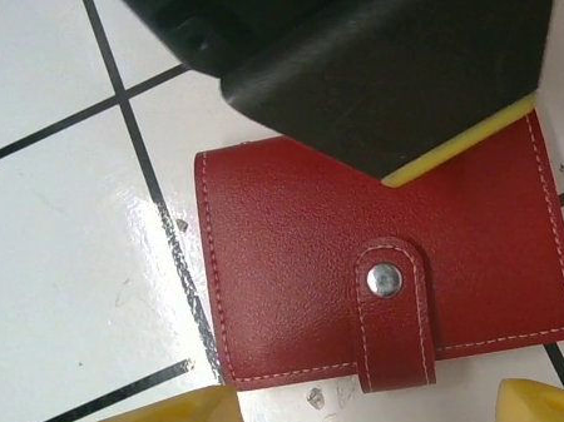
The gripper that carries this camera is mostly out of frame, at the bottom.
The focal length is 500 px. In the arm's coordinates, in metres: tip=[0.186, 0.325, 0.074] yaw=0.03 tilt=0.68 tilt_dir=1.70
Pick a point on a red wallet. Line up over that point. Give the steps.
Red wallet: at (344, 273)
Spot straight below the gripper: (379, 384)
Gap right in the image ≈ -0.009 m
Gap up in the image ≈ 0.031 m
Image right, in the arm's axes = (cos(yaw), sin(yaw)) = (cos(0.03), sin(0.03)) = (1.000, 0.030)
Image up, in the arm's axes = (-sin(yaw), cos(yaw)) = (-0.030, 1.000)
Move = gap right × image right + gap up × image up = -0.009 × (1.000, 0.030) + 0.031 × (-0.030, 1.000) = (-0.010, 0.031) m
Target = tip + move = (0.186, 0.325) + (-0.010, 0.031) = (0.176, 0.356) m
Distance to move = √((-0.010)² + 0.031²) = 0.033 m
Lined up already (within 0.02 m)? 0.033 ≥ 0.02, so no
